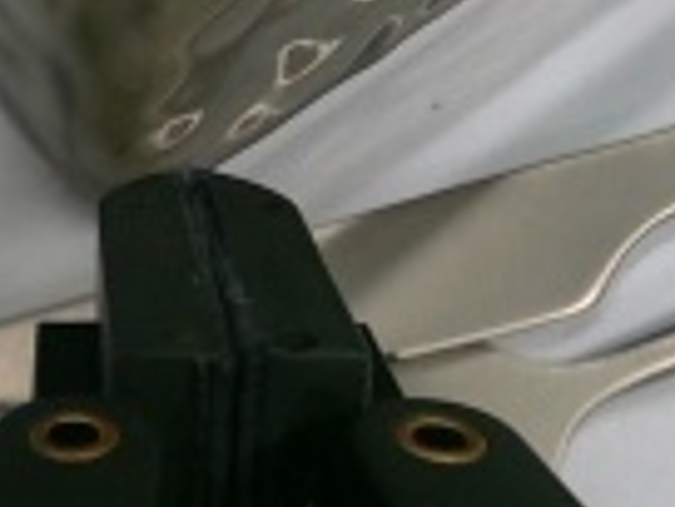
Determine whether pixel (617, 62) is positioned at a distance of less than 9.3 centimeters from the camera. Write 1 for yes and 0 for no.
0
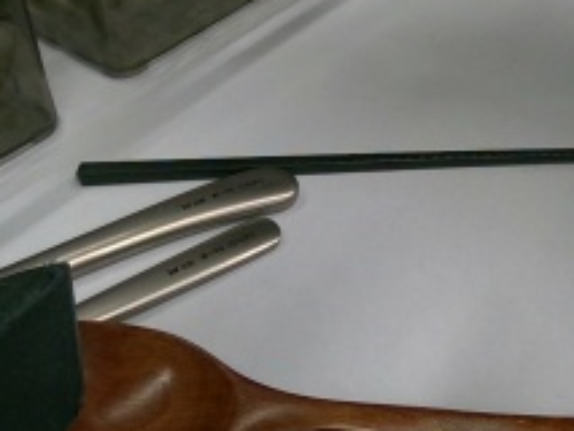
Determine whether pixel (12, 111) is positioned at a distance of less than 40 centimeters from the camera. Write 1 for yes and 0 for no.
1
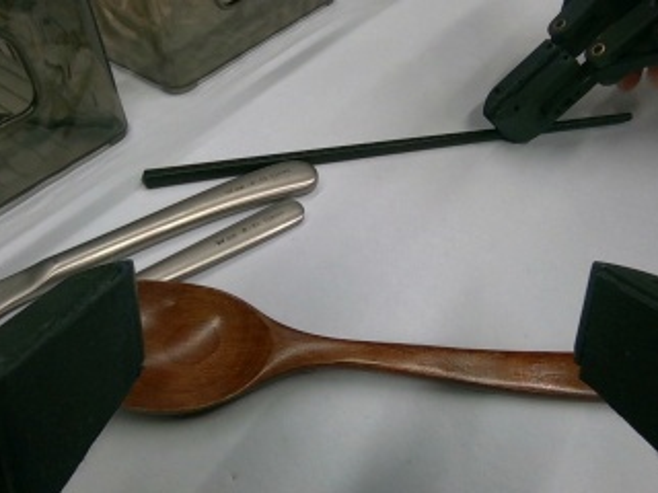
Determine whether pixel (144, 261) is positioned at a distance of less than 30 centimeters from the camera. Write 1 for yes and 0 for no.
1
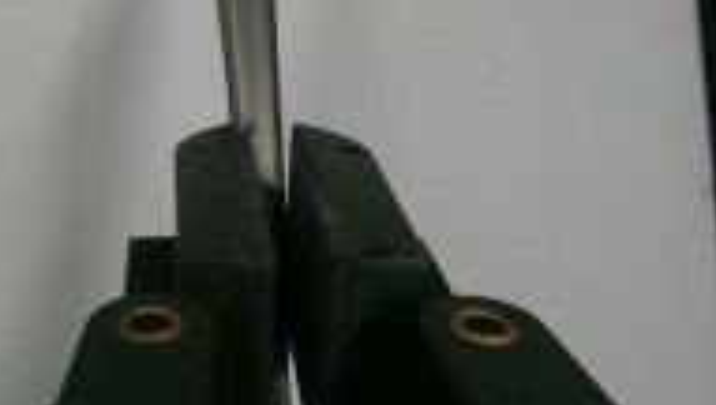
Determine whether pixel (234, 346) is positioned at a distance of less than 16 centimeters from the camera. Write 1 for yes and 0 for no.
1
